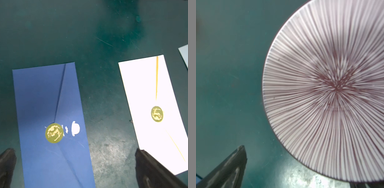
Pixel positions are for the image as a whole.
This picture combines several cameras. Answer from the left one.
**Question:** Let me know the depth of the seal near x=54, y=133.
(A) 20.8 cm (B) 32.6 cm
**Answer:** A

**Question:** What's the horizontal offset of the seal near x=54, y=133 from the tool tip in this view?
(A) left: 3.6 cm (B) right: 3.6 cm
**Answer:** A

